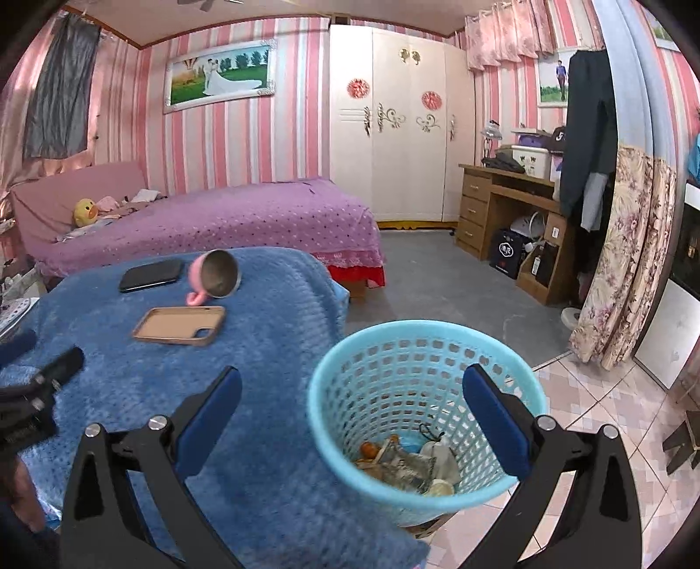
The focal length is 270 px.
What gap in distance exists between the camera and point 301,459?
0.18 metres

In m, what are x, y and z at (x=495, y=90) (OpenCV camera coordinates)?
(1.464, -1.990, 1.885)

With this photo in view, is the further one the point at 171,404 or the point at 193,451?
the point at 171,404

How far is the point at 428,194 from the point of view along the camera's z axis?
2.57m

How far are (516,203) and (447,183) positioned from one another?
97.1cm

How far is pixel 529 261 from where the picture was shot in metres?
1.50

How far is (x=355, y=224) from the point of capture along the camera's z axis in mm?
1124

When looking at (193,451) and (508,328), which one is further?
(508,328)

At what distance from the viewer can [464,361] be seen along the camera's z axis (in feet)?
1.10

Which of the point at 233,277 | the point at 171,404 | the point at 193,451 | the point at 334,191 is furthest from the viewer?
the point at 334,191

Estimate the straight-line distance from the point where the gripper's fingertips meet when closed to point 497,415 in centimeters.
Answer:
7.4

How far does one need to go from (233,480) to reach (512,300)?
163.1 cm

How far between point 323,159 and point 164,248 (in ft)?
7.40

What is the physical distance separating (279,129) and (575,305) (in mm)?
3136

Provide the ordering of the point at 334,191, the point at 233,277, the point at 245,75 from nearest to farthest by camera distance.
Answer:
1. the point at 233,277
2. the point at 334,191
3. the point at 245,75

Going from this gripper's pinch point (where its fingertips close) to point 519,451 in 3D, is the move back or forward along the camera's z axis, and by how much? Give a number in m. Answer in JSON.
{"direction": "back", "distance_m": 0.071}

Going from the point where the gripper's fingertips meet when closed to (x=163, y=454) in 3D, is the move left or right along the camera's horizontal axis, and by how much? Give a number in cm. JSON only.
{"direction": "left", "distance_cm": 5.0}

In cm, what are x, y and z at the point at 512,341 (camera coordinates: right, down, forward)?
(75.1, 24.9, 107.0)

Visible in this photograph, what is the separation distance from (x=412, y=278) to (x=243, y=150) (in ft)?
7.57

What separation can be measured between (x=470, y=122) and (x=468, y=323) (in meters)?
2.33

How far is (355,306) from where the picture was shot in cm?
135.9

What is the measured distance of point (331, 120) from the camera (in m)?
2.08

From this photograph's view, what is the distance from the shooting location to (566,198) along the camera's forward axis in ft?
3.20

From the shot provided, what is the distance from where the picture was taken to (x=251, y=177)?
2.69m

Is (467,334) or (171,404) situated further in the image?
(467,334)

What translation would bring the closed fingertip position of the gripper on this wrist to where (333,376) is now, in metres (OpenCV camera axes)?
(-0.020, 0.063, 0.160)

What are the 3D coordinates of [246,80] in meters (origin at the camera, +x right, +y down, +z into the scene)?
(-1.145, -2.259, 2.142)
